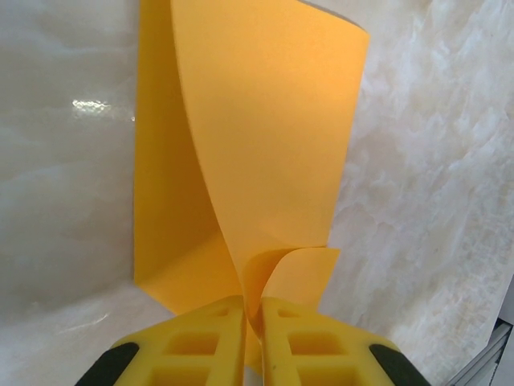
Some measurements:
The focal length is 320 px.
end effector lateral offset to the paper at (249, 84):
left 0.002 meters
Up/down (gripper camera) from the gripper's centerline to the paper:
up
gripper advance to level with the paper:
0.040 meters
